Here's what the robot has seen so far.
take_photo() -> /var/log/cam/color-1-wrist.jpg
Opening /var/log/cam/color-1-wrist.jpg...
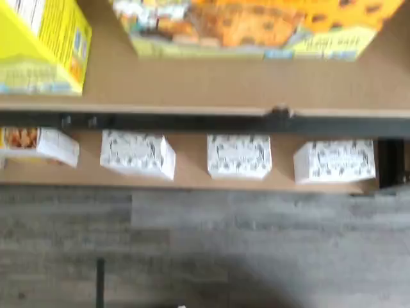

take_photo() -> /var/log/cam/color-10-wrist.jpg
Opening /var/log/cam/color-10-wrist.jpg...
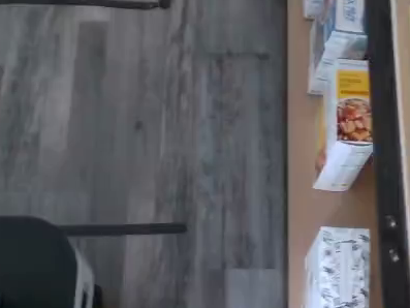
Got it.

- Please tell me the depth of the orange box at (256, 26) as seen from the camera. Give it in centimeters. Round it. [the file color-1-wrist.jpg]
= 22
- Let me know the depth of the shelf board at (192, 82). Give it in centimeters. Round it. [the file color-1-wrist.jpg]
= 27
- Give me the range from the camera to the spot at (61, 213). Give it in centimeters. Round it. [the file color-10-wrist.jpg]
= 110
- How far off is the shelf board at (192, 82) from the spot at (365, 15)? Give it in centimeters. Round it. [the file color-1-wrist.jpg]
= 12
